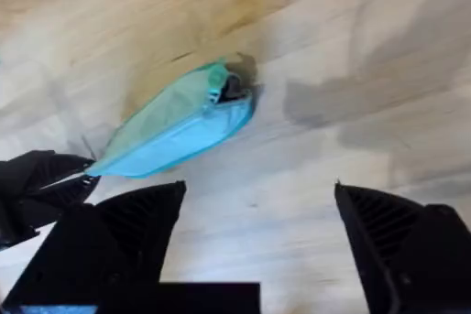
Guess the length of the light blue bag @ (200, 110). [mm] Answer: about 187 millimetres
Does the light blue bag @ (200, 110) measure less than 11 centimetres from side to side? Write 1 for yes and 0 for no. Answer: 1
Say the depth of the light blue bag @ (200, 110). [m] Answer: about 0.330 metres
